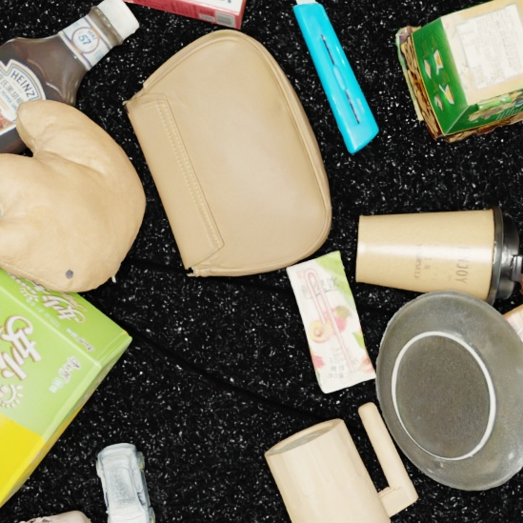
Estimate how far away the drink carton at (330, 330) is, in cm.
80.5
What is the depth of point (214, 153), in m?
0.721
